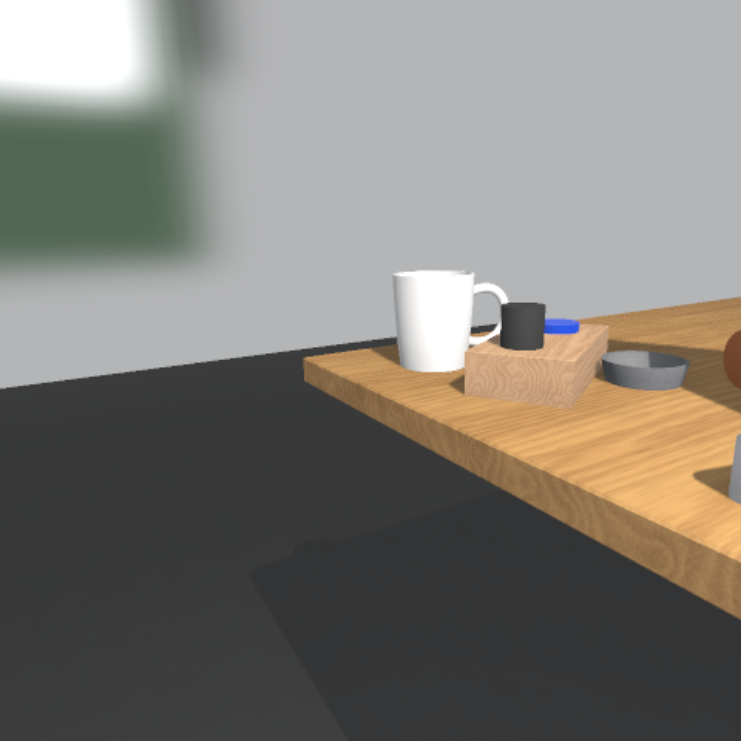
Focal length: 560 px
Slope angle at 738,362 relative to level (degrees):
90
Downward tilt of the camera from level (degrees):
14
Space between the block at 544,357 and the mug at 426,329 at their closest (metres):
0.006
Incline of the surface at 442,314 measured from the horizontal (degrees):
87
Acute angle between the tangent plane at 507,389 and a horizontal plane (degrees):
90
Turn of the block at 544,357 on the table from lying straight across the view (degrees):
59
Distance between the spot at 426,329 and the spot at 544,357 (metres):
0.139
